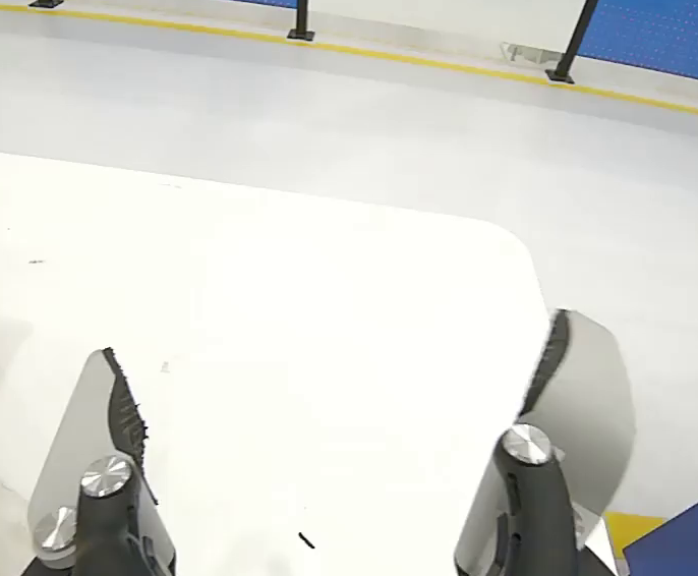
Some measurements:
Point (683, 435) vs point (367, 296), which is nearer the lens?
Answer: Looking at point (683, 435) and point (367, 296), what sits nearer the lens is point (367, 296).
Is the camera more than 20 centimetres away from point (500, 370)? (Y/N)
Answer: Y.
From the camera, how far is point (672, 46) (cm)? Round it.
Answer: Seen from the camera, point (672, 46) lies at a depth of 255 centimetres.
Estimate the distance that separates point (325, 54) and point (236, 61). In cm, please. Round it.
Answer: The segment joining point (325, 54) and point (236, 61) has a length of 46 centimetres.
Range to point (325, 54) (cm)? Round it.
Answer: The photo places point (325, 54) at a depth of 254 centimetres.
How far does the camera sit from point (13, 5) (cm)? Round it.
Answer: Point (13, 5) lies at roughly 263 centimetres from the camera.
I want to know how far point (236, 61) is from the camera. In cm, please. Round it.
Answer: The photo places point (236, 61) at a depth of 236 centimetres.
